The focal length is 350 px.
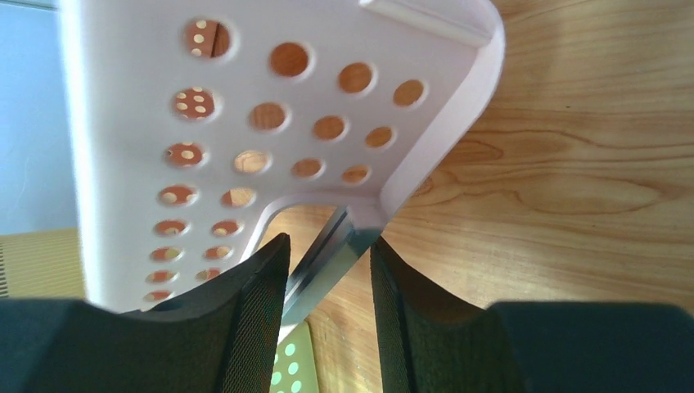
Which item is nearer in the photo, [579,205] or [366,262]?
[579,205]

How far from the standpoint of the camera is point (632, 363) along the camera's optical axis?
3.1 cm

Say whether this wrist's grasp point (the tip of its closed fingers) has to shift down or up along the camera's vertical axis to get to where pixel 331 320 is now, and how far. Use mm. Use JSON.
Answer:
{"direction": "down", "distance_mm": 72}

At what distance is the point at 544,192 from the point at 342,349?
0.180 meters

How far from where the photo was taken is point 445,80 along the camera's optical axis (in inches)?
3.71

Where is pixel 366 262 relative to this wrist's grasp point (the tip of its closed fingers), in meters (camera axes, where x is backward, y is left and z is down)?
(-0.070, -0.020, 0.023)

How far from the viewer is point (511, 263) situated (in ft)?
0.484

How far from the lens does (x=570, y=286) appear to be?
0.431ft

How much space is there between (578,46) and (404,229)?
110 millimetres

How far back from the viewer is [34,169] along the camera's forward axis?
2.192 feet

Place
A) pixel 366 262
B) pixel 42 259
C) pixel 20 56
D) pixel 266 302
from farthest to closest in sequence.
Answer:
pixel 20 56 → pixel 42 259 → pixel 366 262 → pixel 266 302

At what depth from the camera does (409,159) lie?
114mm

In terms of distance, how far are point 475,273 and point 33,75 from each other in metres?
0.855

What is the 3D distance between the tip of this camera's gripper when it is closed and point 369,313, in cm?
9.5

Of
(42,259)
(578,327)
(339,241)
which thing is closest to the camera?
(578,327)

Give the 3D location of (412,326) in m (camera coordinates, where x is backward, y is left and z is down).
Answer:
(-0.054, -0.011, 0.020)

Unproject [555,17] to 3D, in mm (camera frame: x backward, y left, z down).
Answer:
(-123, -74, -62)

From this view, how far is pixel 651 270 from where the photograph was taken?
11.2 centimetres

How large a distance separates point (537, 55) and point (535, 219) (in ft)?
0.203

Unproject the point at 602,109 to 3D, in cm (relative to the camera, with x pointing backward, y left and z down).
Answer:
(-11.6, -8.6, -2.8)

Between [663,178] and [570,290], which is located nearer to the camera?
[663,178]

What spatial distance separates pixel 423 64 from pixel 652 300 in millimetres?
107

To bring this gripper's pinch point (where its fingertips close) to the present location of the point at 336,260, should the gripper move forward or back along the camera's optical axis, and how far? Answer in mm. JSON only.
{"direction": "back", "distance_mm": 20}

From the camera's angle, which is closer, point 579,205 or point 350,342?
point 579,205

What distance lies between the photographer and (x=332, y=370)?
0.265 m

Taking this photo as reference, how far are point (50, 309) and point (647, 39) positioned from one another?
0.151 m

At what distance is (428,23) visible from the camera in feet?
0.260
